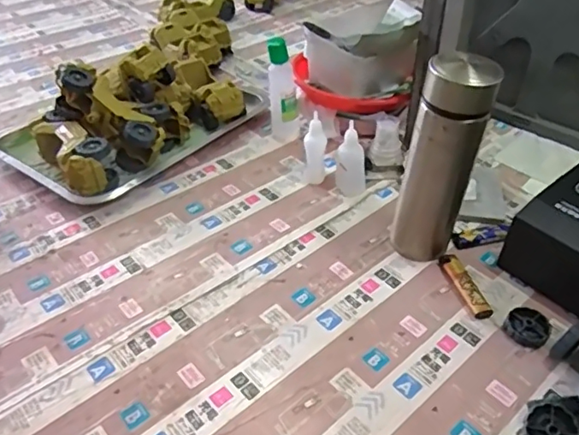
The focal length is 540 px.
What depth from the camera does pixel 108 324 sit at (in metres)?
0.520

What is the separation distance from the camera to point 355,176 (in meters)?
0.651

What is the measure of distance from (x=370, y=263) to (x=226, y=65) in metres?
0.561

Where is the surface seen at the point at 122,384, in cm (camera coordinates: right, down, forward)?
(-14.5, 14.5, 47.2)

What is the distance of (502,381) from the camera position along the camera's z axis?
0.476 m

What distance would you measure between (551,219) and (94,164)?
51.6cm

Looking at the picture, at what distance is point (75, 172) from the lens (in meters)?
0.658

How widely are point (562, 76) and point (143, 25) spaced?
88.7 centimetres

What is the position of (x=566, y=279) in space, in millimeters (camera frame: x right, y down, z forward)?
(277, 62, 540)

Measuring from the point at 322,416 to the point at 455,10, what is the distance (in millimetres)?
446

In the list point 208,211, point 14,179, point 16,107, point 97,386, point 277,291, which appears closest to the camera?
point 97,386

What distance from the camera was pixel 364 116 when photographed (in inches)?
28.88

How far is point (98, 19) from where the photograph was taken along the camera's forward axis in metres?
1.268

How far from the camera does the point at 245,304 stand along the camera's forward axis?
53.8 cm

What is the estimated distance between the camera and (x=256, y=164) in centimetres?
73.0

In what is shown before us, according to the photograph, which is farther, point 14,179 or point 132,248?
point 14,179

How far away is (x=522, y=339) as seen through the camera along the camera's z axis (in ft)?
1.647

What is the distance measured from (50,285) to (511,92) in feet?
2.147

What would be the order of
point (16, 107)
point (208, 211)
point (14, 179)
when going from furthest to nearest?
point (16, 107), point (14, 179), point (208, 211)

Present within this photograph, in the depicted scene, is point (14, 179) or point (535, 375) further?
point (14, 179)

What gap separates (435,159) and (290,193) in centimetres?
22.3

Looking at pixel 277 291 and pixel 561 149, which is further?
pixel 561 149

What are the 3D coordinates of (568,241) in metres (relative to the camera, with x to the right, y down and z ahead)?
(0.272, 0.024, 0.528)
